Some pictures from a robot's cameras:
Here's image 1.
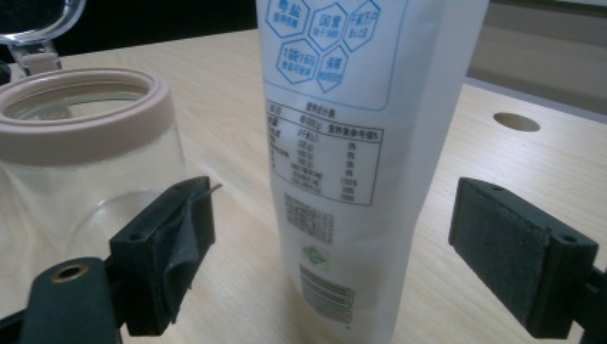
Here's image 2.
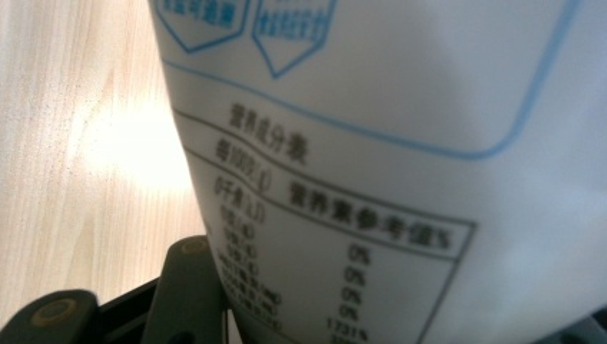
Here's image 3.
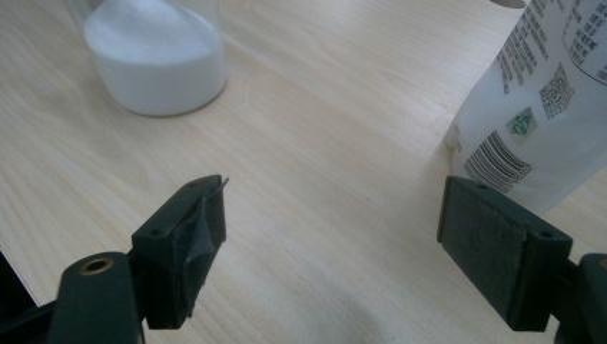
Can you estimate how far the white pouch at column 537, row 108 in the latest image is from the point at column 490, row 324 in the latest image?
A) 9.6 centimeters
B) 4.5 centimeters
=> A
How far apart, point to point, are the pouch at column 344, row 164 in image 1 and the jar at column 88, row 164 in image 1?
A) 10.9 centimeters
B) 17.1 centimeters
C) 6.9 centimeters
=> A
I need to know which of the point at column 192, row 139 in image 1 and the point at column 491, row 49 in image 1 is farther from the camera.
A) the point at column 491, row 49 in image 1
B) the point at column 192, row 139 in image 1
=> A
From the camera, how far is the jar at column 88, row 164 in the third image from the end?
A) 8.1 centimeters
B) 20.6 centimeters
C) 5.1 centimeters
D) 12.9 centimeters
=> D
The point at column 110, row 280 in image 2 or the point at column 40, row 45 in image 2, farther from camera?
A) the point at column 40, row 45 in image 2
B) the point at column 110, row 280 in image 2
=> B
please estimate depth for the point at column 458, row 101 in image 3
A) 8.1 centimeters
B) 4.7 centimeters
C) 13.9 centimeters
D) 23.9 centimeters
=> D
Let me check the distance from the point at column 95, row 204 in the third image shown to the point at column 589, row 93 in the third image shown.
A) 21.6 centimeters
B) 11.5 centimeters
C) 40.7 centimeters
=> A
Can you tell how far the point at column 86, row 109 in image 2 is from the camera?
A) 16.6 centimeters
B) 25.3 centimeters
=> A
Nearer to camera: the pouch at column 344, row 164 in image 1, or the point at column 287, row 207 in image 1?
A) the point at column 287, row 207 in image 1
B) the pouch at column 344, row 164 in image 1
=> B
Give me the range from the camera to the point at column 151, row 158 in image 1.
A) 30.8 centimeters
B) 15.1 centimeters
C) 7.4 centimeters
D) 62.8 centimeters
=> B
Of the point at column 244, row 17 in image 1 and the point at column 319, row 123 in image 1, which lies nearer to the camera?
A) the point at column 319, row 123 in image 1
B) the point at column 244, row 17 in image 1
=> A
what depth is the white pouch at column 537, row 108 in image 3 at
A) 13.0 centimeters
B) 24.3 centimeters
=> A
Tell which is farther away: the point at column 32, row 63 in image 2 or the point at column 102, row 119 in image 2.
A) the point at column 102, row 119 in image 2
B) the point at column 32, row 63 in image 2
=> A
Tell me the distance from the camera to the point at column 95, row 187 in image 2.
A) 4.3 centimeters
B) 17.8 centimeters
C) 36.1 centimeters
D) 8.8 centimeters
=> B
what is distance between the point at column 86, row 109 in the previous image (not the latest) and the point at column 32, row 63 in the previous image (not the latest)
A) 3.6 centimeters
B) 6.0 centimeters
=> A
